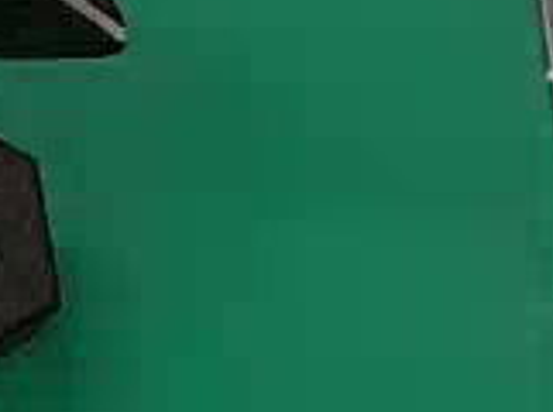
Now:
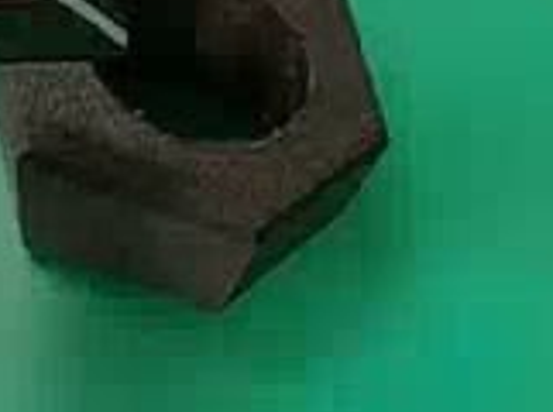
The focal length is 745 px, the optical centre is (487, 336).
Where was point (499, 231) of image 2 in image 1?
[195, 355]
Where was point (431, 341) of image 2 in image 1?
out of view
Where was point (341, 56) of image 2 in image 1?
[25, 232]
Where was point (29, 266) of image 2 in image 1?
out of view
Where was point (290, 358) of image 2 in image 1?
out of view
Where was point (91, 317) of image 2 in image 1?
out of view
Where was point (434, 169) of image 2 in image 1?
[139, 298]
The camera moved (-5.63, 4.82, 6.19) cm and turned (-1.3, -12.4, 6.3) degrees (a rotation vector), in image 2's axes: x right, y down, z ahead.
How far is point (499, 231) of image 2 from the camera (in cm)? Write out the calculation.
In image 1: (195, 355)
Lens distortion: small
With the camera's turn undone = (195, 355) rotated by (1.3, 12.4, -6.3) degrees = (371, 359)
Parallax in x = 371 − 499 = -128 px
Pixels from centre = 371 − 487 = -116 px
Depth = (focal length × move right − pixels from centre × move ahead) ÷ parallax = (745 × (-5.63) − (-116) × 6.19) ÷ (-128) = (-4194.35 − (-718.04)) ÷ (-128) = -3476.31 ÷ (-128) = 27.2 cm
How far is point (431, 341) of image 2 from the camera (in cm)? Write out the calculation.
In image 1: out of view, so can't triangulate
Depth ≈ 24.3 cm
